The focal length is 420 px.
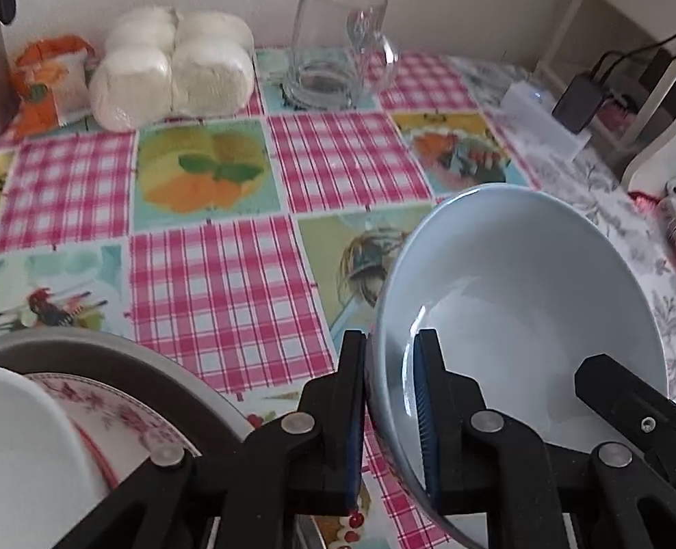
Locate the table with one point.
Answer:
(222, 264)

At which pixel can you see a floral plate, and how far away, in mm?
[126,415], 173 mm

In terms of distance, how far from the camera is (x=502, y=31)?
520 mm

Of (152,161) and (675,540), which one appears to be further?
(152,161)

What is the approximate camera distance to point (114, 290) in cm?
25.5

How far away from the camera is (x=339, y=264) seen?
0.975ft

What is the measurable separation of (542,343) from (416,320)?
0.055 metres

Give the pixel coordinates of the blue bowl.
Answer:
(523, 299)

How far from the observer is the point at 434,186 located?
13.96 inches

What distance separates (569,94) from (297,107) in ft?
0.989

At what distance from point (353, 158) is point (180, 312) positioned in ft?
0.641

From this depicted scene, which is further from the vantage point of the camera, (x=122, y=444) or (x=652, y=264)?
(x=652, y=264)

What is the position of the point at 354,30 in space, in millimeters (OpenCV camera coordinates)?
(9, -208, 316)

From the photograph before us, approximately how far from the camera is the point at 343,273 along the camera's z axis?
0.294 m

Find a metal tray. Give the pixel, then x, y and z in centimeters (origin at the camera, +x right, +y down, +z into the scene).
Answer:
(140,367), at (-9.2, 4.4, 17.8)

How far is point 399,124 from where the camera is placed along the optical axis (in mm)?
397

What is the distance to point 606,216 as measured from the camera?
0.388 metres

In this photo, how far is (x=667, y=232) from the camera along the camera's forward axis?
41.0 cm

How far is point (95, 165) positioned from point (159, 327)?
160 millimetres

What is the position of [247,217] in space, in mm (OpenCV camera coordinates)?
(-68, -41, 304)

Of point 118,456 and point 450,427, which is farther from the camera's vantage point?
point 118,456
